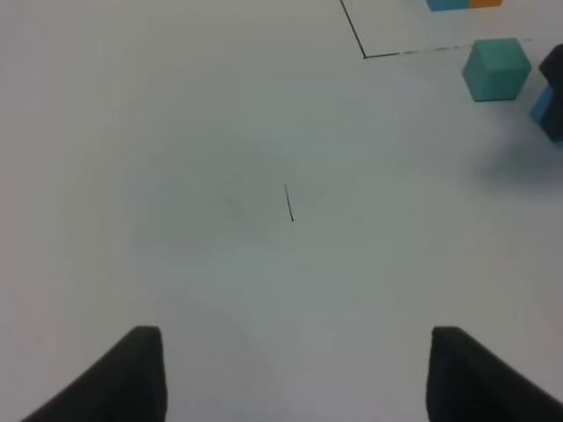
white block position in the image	no white block in this image
